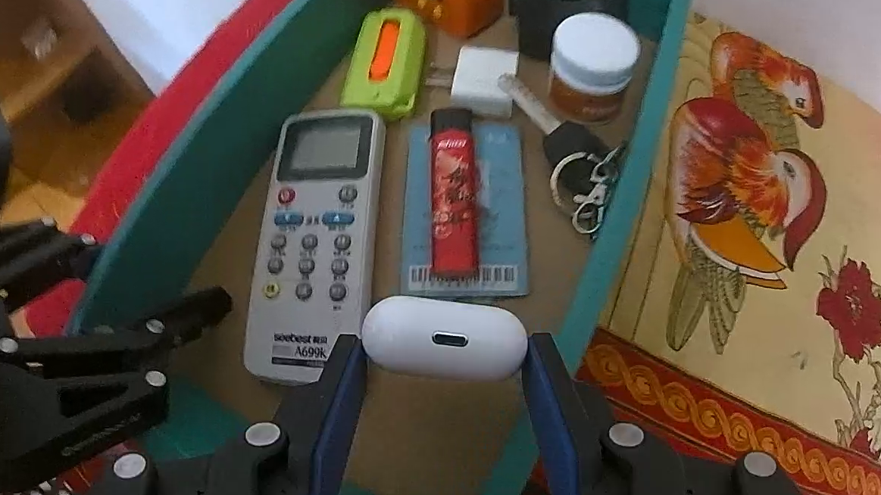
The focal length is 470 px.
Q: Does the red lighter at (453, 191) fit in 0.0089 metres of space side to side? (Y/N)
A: N.
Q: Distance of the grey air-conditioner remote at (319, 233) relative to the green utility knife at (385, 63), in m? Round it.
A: 0.09 metres.
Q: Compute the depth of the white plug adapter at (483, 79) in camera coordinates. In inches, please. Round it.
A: 8 inches.
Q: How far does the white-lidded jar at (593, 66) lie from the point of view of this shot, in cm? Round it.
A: 18 centimetres.
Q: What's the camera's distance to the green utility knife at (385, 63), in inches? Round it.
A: 8 inches.
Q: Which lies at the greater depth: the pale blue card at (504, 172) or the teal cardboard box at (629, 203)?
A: The pale blue card.
